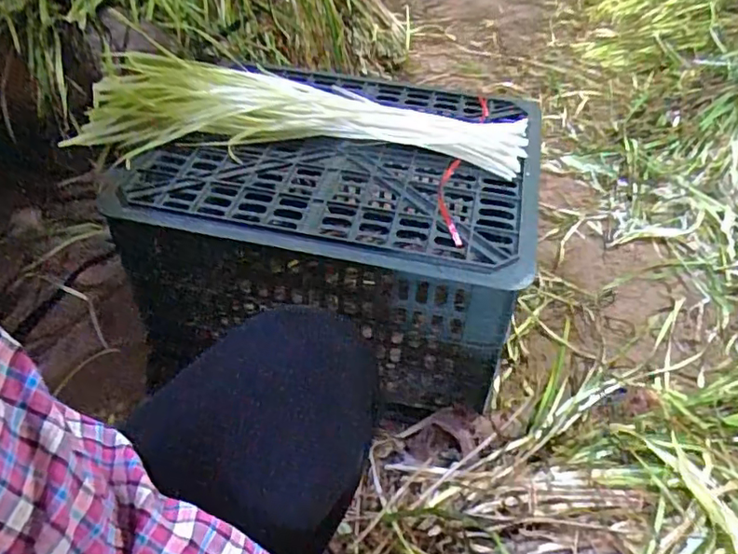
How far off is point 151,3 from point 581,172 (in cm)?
88.0

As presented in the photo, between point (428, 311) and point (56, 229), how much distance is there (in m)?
0.752

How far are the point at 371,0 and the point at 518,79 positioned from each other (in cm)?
41.4

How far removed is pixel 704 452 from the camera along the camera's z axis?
0.668 metres

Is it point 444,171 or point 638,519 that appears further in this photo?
point 444,171

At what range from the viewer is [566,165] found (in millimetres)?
1234

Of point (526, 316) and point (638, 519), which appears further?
point (526, 316)

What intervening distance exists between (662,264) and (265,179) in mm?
751

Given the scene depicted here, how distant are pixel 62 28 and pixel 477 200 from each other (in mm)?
662

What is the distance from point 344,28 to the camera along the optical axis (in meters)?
1.256

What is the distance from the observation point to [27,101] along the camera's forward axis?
3.045 feet

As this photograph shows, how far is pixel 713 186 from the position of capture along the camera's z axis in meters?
1.078

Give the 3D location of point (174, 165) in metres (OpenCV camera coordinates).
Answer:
(-0.235, -0.135, 0.684)

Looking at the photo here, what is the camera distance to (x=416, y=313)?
650 mm

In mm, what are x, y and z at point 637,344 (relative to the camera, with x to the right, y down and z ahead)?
(430, 108, 906)

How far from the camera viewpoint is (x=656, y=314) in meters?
0.941

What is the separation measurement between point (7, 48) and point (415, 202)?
0.679 m

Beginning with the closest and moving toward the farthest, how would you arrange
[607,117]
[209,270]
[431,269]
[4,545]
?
[4,545], [431,269], [209,270], [607,117]

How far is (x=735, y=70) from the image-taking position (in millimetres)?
1171

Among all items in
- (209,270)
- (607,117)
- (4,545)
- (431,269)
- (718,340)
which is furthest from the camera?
(607,117)

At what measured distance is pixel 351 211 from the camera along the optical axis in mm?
645

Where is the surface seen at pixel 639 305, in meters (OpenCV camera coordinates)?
(0.459, 0.048, 0.960)

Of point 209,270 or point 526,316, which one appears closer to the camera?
point 209,270
